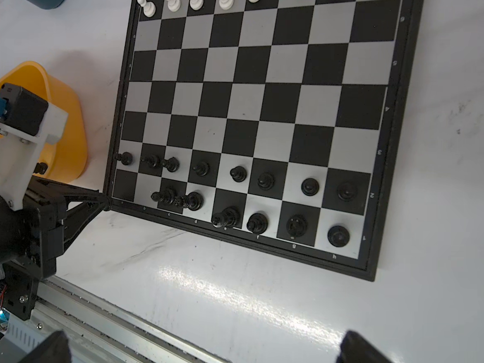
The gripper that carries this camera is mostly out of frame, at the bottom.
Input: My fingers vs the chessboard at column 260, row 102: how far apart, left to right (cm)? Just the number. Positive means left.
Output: -6.3
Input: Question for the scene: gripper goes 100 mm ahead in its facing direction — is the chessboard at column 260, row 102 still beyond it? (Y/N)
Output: Y
